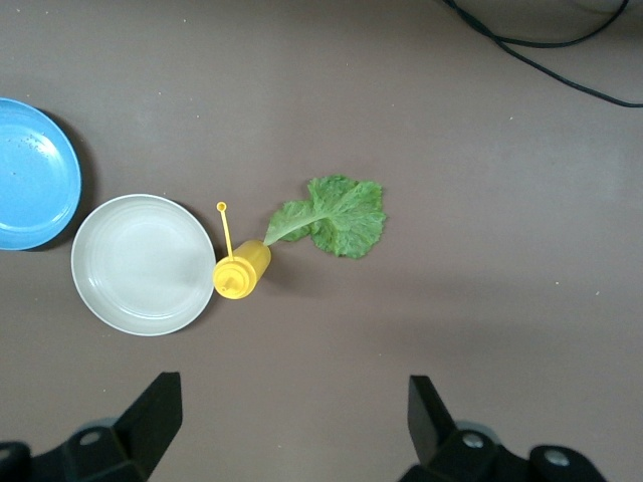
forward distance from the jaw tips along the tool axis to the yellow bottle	9.7 inches
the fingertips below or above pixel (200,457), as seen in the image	above
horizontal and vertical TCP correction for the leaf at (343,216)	right: 1.6 inches, up: 2.1 inches
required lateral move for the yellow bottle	left
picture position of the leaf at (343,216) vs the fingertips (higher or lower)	higher
